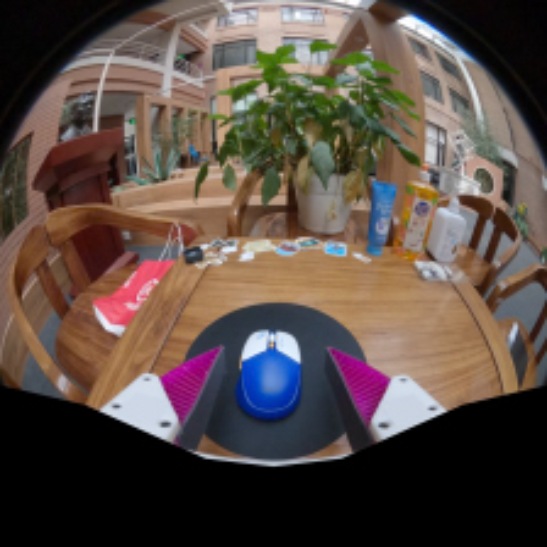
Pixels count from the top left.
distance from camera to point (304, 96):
58 cm.
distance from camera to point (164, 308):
30 cm.
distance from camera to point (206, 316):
29 cm.
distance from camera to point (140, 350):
23 cm.
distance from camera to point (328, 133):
78 cm.
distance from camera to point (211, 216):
146 cm.
